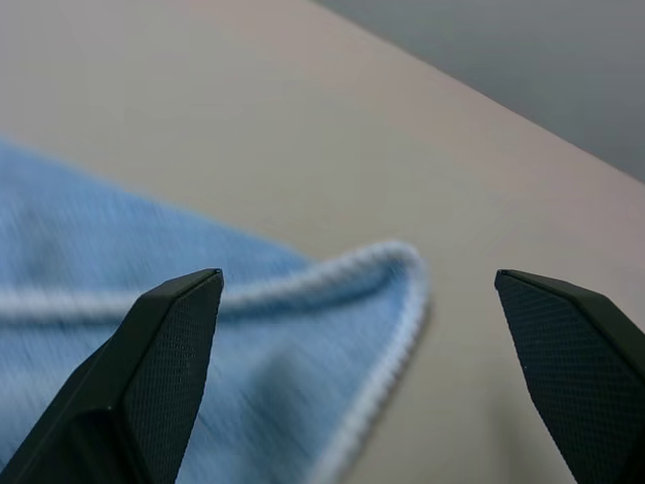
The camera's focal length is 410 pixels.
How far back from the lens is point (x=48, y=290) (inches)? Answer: I'd estimate 4.8 in.
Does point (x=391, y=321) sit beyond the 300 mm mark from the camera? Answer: no
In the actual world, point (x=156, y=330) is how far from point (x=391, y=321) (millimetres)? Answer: I'd say 98 mm.
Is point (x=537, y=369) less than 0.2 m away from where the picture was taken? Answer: yes
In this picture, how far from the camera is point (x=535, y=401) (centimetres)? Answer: Close to 8.6 cm.
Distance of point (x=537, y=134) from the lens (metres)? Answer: 0.312 m, roughly.
